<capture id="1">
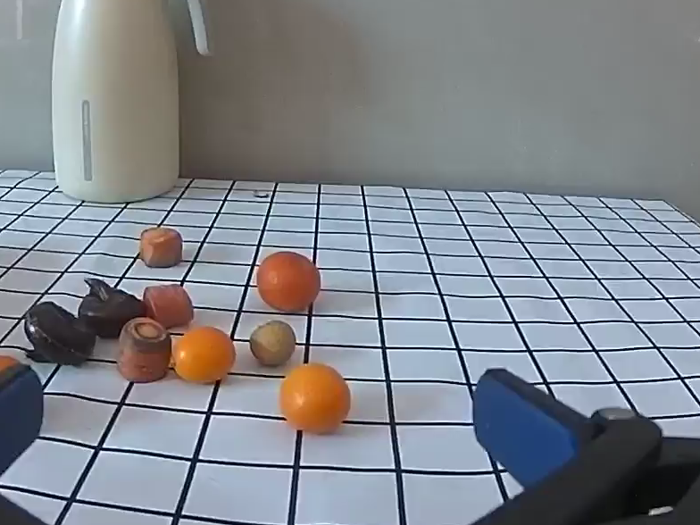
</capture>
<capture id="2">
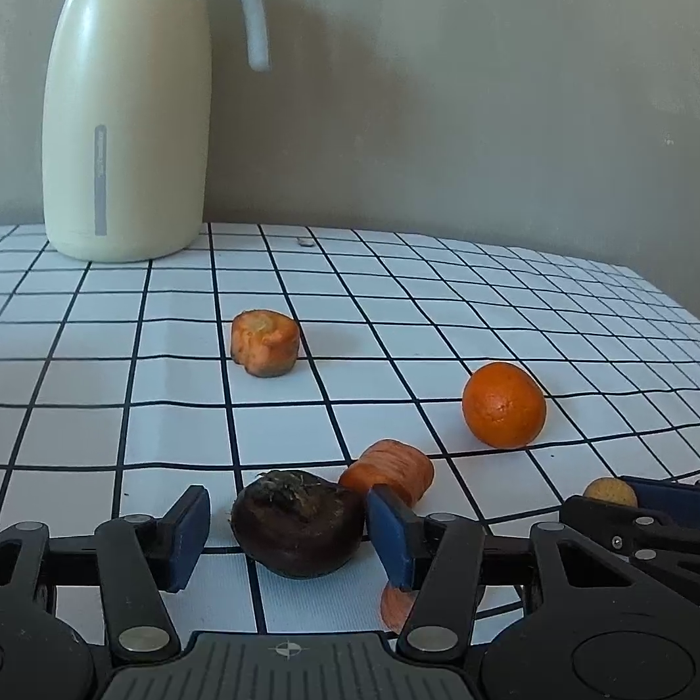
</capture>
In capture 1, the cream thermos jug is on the left.
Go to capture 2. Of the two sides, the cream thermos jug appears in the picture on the left.
